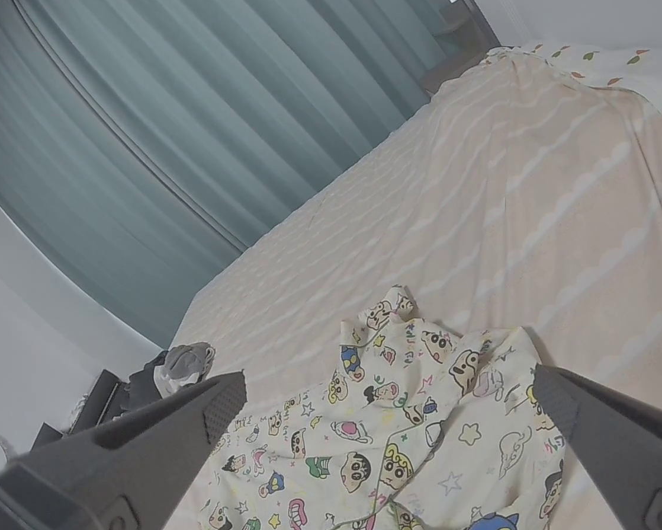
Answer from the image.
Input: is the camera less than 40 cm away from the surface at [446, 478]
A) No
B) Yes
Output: B)
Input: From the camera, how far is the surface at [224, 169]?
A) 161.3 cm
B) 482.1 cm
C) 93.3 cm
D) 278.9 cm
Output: A)
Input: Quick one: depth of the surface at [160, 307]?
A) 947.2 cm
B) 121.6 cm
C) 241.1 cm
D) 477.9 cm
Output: C)
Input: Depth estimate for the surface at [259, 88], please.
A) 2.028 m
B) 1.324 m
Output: B)
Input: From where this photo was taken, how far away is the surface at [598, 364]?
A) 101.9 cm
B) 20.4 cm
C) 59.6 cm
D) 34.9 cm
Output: B)
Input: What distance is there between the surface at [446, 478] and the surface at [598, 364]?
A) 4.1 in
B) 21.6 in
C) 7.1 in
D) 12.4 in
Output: C)
